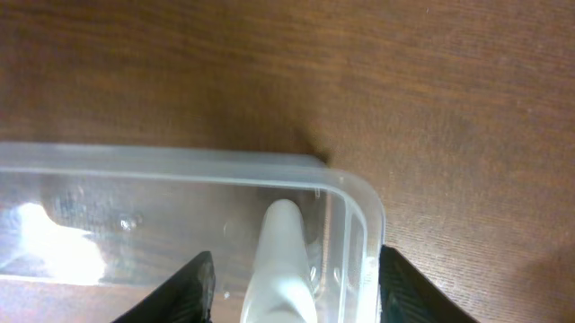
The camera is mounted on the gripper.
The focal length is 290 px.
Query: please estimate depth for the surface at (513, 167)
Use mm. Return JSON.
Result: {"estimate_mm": 196}
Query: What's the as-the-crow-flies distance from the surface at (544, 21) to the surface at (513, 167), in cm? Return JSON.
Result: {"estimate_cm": 9.3}
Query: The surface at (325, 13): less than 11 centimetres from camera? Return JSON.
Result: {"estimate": false}
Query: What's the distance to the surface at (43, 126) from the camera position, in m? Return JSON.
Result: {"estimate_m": 0.214}
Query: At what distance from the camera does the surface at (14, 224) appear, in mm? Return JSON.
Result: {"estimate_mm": 230}
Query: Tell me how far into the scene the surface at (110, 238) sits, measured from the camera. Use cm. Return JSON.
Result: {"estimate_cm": 22.6}
